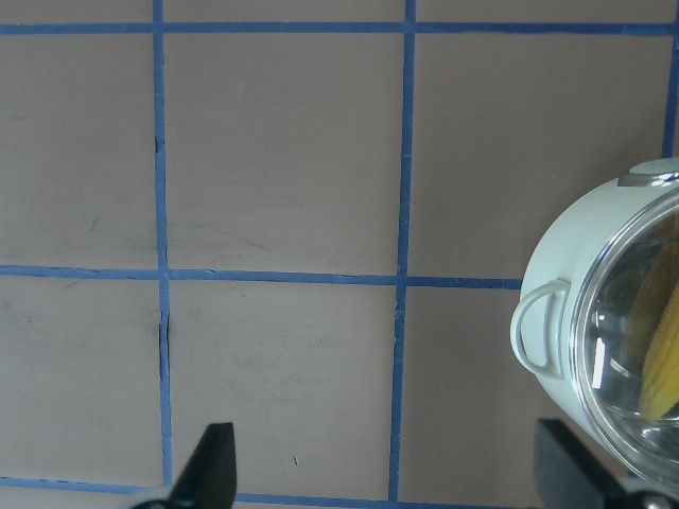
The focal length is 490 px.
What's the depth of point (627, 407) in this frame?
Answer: 413 mm
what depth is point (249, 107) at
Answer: 470 mm
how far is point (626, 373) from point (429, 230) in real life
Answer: 213 mm
